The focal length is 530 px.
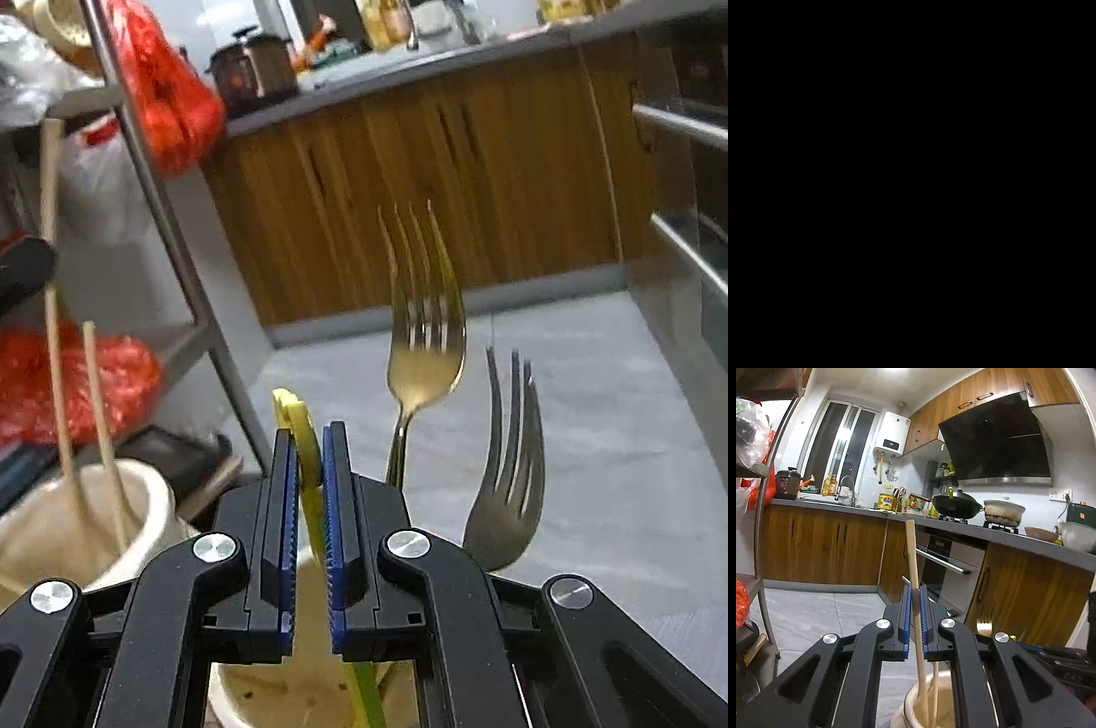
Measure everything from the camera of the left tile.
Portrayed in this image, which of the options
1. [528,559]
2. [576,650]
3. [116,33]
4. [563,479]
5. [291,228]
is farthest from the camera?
[291,228]

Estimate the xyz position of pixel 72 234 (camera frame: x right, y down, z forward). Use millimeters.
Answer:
(-632, -275, 991)

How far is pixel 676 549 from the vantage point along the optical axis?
71.5cm

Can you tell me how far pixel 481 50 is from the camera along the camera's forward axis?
119.9cm

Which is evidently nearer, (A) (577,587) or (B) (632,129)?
(A) (577,587)

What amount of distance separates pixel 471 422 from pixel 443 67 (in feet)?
3.041

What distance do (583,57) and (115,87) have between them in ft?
3.836

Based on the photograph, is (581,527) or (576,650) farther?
(581,527)

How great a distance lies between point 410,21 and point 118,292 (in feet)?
4.592

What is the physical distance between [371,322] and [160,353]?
39.25 inches

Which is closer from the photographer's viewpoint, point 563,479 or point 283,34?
point 563,479

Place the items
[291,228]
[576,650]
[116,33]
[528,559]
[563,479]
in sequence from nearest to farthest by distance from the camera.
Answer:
[576,650], [528,559], [563,479], [116,33], [291,228]

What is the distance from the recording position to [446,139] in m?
1.359

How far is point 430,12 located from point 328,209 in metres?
0.862

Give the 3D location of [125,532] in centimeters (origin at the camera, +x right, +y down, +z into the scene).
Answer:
(-8.5, 6.4, 17.1)

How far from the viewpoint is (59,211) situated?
3.117 feet

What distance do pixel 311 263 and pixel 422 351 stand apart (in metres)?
1.525

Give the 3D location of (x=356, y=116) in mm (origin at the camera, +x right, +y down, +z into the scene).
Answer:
(-12, -695, 1369)

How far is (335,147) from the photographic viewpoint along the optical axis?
143.0 centimetres

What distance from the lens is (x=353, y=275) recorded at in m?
1.632

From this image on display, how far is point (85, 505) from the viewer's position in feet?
0.582

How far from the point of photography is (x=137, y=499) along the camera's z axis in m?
0.172

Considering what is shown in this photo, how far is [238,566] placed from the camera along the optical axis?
0.079 metres
